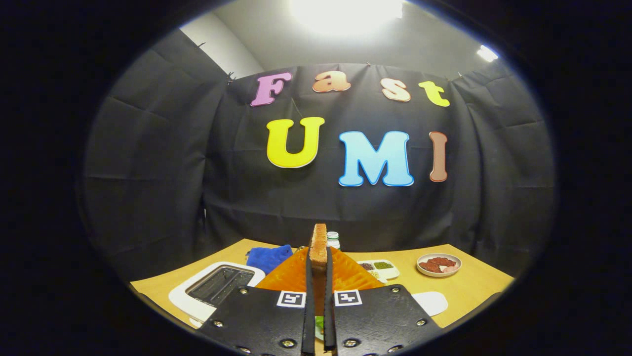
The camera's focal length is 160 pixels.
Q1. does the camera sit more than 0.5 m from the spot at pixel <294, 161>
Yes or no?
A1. yes

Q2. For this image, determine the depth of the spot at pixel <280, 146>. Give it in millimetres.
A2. It's 818 mm away.

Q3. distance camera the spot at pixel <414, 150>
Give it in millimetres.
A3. The camera is 693 mm from the spot at pixel <414, 150>.

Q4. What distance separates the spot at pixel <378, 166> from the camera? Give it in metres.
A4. It's about 0.714 m away.

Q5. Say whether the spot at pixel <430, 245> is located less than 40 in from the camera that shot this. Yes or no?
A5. yes

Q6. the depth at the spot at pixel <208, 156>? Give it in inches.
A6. I'd say 35.1 in.

